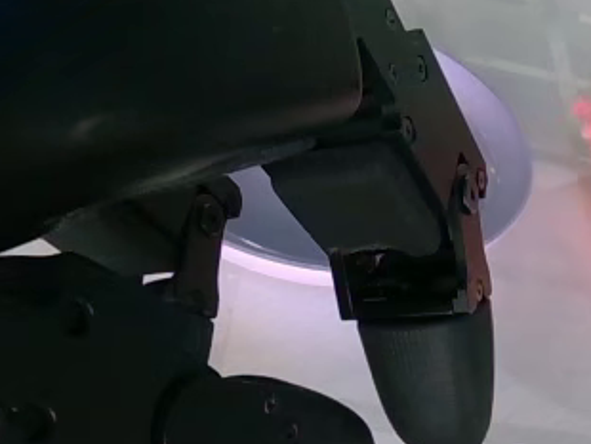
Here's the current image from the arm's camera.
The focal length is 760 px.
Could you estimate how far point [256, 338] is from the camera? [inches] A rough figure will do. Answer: 12
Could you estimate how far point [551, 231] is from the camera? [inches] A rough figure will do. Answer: 15
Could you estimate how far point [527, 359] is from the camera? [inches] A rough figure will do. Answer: 12
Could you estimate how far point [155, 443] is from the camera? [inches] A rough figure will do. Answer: 4
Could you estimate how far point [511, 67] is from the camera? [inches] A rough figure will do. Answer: 19
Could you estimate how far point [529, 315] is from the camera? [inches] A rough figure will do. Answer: 13
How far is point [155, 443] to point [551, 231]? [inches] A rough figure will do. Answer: 12
